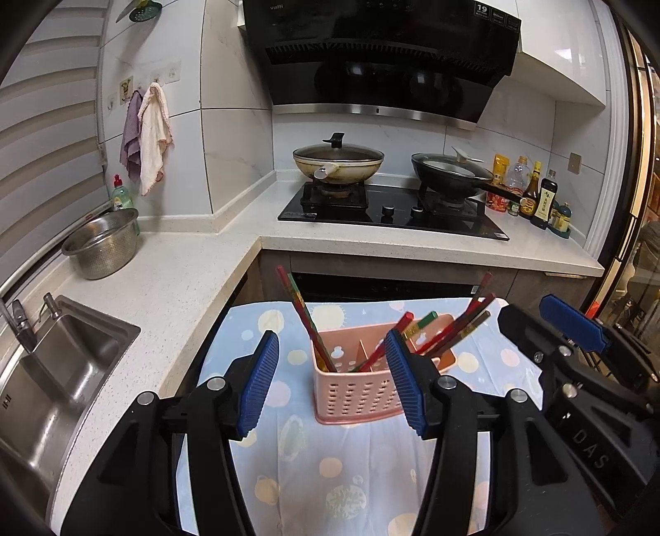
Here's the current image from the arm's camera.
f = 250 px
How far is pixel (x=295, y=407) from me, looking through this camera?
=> Depth: 13.0 in.
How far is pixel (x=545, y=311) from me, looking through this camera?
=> Depth: 4.9 in.
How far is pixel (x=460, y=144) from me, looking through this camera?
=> Depth: 37.8 in.
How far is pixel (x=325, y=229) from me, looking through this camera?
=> Depth: 27.4 in.
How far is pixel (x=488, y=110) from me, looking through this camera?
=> Depth: 33.0 in.
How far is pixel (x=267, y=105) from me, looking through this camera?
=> Depth: 36.1 in.
